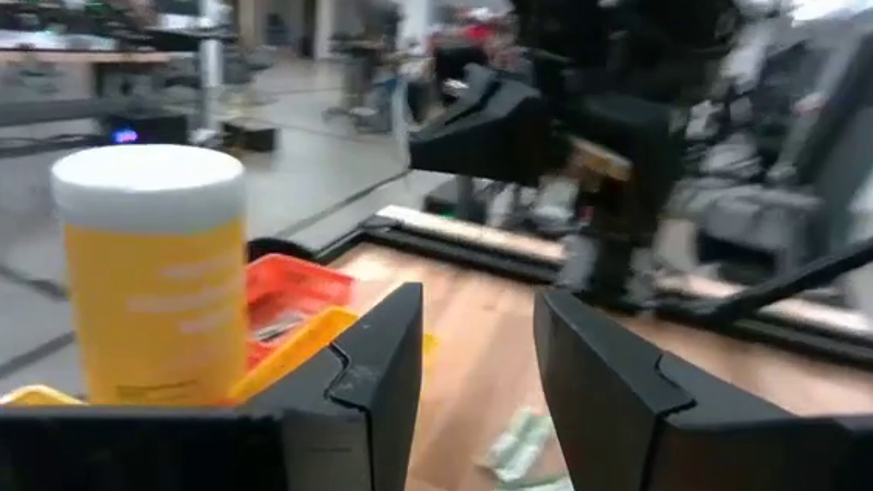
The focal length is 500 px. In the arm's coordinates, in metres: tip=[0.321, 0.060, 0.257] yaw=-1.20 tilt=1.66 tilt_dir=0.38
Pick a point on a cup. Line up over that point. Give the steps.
Cup: pixel (155, 273)
Going straight down, the gripper lands: below the picture
Gap right in the picture ~ -0.169 m
Gap up in the picture ~ 0.176 m
Picture right, in the arm's axes = (cos(yaw), sin(yaw)) = (cos(-1.20), sin(-1.20)) = (0.362, -0.932)
Picture up, in the arm's axes = (-sin(yaw), cos(yaw)) = (0.932, 0.362)
Move = gap right * picture right + gap up * picture up = -0.169 * (0.362, -0.932) + 0.176 * (0.932, 0.362) = (0.103, 0.221) m
New position = tip + move = (0.321, 0.060) + (0.103, 0.221) = (0.424, 0.281) m
Distance to move = sqrt(0.103**2 + 0.221**2) = 0.244 m
Lined up to begin with (within 0.02 m)? 0.244 >= 0.02, so no
